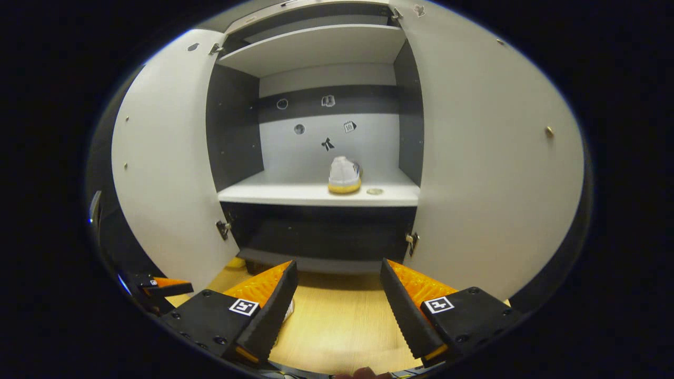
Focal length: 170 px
[request] To pick up the shoe @ (344, 176), how wide is it across?
[reply] It measures about 5.7 cm.
